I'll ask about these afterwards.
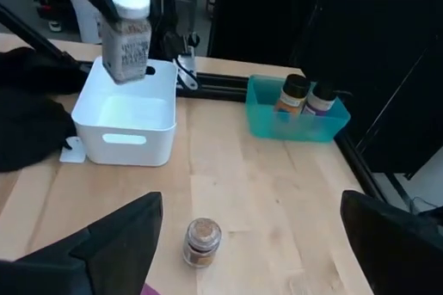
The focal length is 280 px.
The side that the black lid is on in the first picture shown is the right.
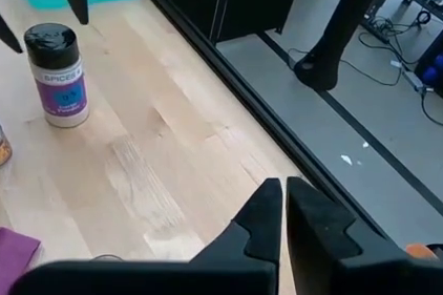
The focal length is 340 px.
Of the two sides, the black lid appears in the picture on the left.
